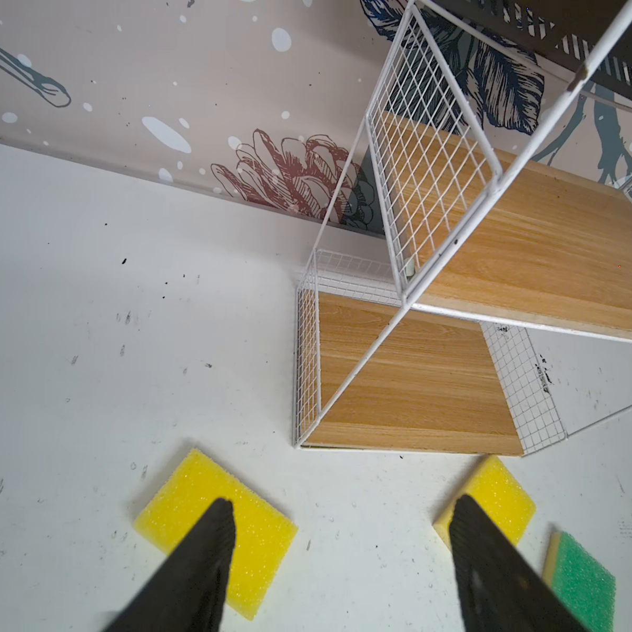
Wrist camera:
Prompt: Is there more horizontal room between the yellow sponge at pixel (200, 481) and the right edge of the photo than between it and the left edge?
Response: yes

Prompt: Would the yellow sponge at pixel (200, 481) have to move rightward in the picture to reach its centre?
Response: yes

